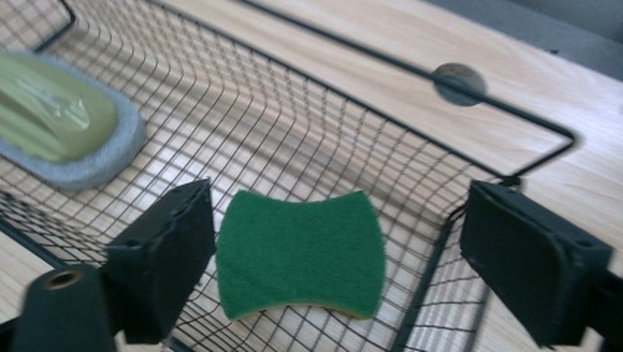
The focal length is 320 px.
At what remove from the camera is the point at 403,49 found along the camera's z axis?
29.9cm

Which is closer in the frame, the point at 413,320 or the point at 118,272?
the point at 118,272

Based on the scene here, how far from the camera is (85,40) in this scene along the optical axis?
0.29 meters

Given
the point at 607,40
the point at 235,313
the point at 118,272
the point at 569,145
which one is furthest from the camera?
the point at 607,40

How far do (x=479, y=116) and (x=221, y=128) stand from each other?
0.22 metres

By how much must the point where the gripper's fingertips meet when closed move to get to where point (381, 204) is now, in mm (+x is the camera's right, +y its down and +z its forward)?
(42, 14, 119)

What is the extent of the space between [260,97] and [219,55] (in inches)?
2.34

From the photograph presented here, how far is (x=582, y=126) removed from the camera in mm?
270

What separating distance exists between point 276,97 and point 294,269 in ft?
0.47

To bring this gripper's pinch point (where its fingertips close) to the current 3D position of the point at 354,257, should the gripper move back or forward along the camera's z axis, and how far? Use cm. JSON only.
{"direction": "forward", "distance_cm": 9.0}

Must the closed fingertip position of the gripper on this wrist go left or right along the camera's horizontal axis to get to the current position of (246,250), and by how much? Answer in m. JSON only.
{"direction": "left", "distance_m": 0.050}

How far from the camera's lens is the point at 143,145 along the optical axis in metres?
0.24

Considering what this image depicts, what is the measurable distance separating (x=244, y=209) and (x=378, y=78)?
0.541ft

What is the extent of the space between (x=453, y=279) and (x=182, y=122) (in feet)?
0.76

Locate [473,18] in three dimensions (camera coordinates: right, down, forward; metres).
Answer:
(0.616, -0.596, 1.199)

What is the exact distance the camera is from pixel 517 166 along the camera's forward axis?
252 mm

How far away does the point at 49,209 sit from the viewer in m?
0.22

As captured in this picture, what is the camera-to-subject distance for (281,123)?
257 mm

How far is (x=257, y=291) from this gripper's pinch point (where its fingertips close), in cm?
11.1

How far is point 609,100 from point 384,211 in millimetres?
239

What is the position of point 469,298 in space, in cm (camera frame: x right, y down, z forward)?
(10.4, 8.1, 20.9)

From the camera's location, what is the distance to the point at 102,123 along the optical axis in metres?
0.21

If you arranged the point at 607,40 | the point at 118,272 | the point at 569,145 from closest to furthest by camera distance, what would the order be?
the point at 118,272, the point at 569,145, the point at 607,40

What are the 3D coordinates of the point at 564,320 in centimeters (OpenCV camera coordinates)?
(4.9, 2.8, 6.1)

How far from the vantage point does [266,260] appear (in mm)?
201

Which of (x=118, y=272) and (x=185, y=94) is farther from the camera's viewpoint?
(x=185, y=94)

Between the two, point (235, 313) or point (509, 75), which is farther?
point (509, 75)
